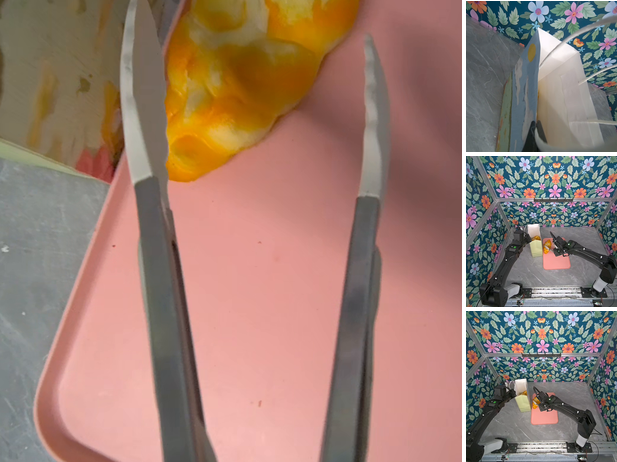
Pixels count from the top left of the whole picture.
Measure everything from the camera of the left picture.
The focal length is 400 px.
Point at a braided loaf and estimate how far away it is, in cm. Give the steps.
Pixel: (259, 61)
Endpoints: (186, 9), (320, 67)
Span in the image = sqrt((320 - 186)^2 + (67 - 9)^2) = 146 px
True span ≈ 7.7 cm
Distance = focal length * true span / span in the image = 400 * 7.7 / 146 = 21.1 cm
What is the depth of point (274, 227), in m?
0.239
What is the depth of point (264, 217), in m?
0.239
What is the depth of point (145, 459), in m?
0.245
